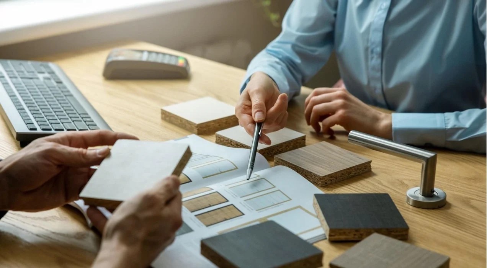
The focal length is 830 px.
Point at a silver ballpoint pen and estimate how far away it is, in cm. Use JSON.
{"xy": [254, 149], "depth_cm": 107.1}
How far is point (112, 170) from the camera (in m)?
0.93
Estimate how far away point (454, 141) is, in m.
1.17
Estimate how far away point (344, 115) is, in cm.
121.5
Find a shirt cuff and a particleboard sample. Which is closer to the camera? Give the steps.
Shirt cuff: pixel (419, 128), depth ~ 118.9 cm
Particleboard sample: pixel (134, 170), depth ~ 92.6 cm
Depths: 92.6 < 118.9
Closer: particleboard sample
